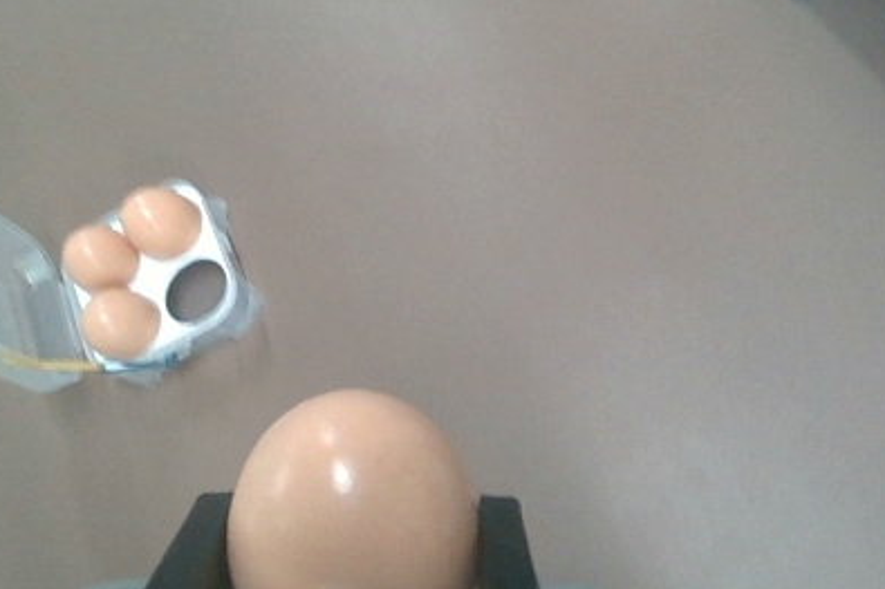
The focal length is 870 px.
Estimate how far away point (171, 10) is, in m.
0.64
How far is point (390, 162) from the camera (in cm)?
54.5
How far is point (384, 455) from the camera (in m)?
0.14
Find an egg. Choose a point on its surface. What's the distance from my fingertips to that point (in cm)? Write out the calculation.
Where the fingertips would meet: at (363, 552), depth ≈ 16.4 cm
Egg: at (352, 529), depth ≈ 13.1 cm
Ahead = object depth - fingertip depth = 13.1 - 16.4 = -3.3 cm
Right of the fingertips ≈ 0.1 cm
Down from the fingertips ≈ -1.5 cm
Total distance = √(ahead² + right² + down²) = √((-3.3)² + 0.1² + (-1.5)²) = 3.6 cm
